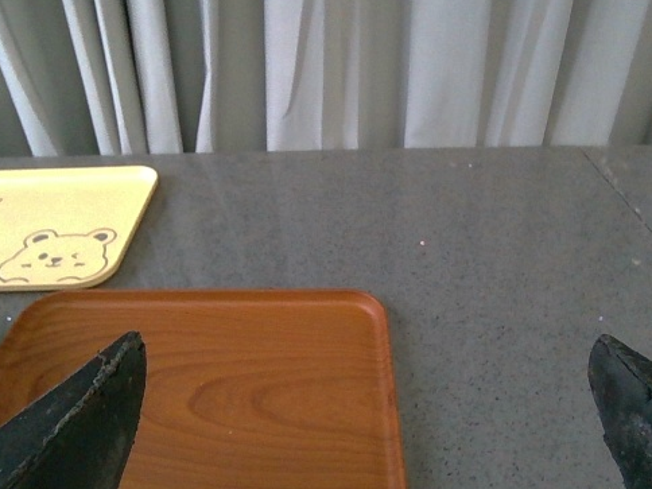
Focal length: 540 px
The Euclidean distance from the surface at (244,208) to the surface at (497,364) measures 0.318 m.
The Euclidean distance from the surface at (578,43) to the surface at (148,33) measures 0.509 m.
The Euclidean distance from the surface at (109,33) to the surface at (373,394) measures 0.510 m.
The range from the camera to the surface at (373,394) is 0.387 m.
